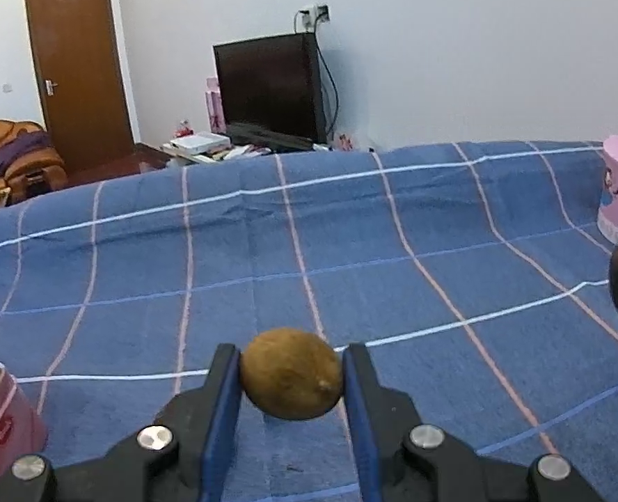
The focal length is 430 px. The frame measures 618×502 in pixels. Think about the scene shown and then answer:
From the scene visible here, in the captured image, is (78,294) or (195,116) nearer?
(78,294)

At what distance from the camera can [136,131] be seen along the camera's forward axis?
158.73 inches

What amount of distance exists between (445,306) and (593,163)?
0.28m

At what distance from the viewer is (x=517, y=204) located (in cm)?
36.9

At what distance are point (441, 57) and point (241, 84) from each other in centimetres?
101.4

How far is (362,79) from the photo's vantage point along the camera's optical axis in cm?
149.5

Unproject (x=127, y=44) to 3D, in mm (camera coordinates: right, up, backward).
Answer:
(-1781, 2051, -3579)

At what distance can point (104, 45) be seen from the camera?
3.53 metres

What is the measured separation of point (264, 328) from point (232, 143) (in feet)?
6.32

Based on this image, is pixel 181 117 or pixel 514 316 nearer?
pixel 514 316

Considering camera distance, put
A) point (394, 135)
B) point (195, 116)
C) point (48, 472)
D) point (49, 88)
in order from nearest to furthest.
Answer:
point (48, 472), point (394, 135), point (195, 116), point (49, 88)

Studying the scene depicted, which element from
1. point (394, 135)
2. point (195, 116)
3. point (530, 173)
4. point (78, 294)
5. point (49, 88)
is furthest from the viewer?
point (49, 88)

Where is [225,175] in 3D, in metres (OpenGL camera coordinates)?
(-0.075, 0.069, -0.377)

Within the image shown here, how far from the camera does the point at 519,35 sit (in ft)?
3.12

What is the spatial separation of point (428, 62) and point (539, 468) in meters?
1.39

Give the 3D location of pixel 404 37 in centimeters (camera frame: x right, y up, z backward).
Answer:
(32.5, 70.9, -126.7)

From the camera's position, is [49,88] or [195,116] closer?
[195,116]

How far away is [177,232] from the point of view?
1.159 ft

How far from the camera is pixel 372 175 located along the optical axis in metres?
0.37

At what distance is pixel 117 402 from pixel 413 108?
1366 mm

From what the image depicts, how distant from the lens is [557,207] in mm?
370

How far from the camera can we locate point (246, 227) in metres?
0.35

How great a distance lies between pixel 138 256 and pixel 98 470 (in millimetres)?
301
